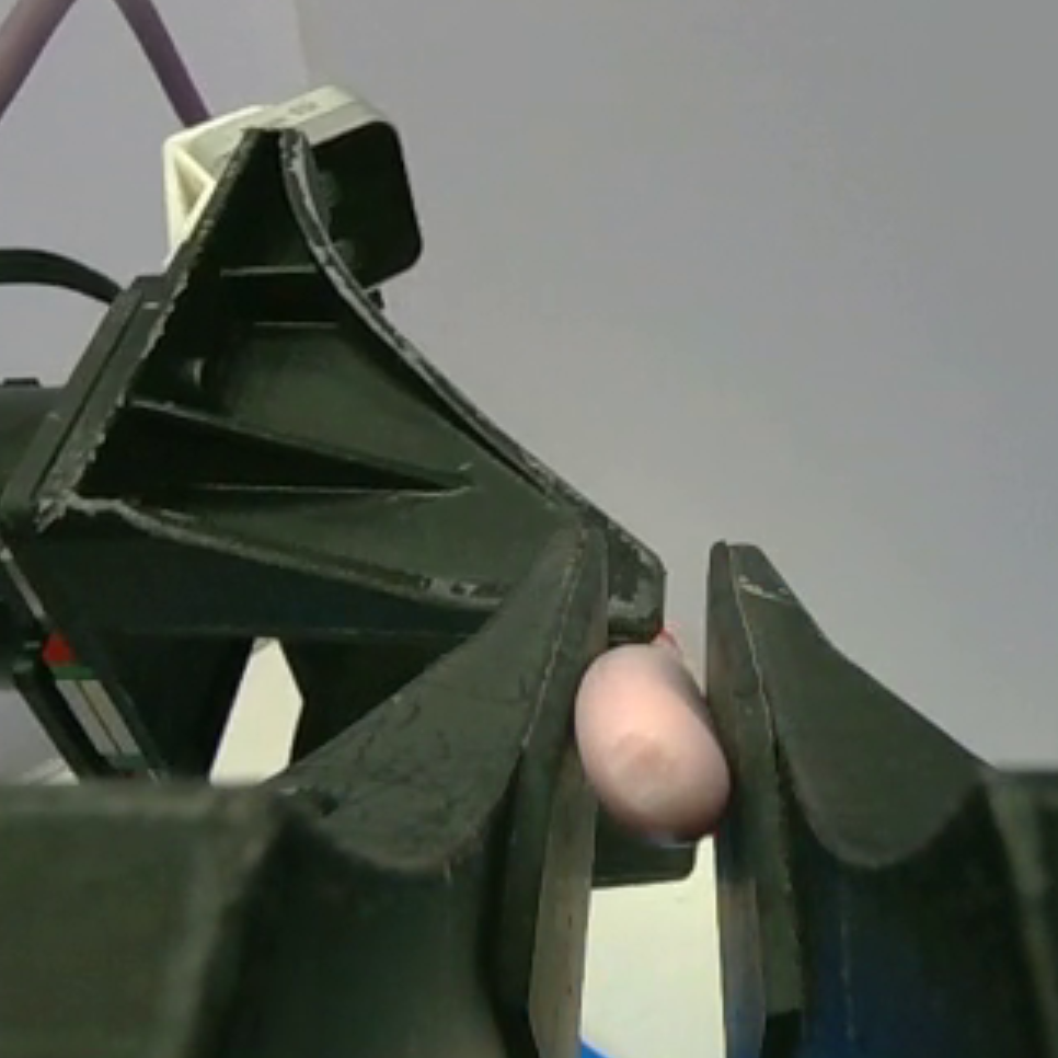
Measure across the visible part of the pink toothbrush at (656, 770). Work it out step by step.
Real span ~ 1.7 cm
Opposite edges: (616, 645), (678, 839)
Span in pixels = sqrt((678 - 616)**2 + (839 - 645)**2) = 204 px
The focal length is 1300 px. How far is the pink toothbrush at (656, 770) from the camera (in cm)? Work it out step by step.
Depth = focal length * real span / span in pixels = 1300 * 1.7 / 204 = 10.8 cm
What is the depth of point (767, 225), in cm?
56.6
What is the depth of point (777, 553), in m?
0.66
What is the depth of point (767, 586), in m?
0.13
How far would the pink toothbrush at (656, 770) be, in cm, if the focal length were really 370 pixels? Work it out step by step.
Depth = focal length * real span / span in pixels = 370 * 1.7 / 204 = 3.1 cm
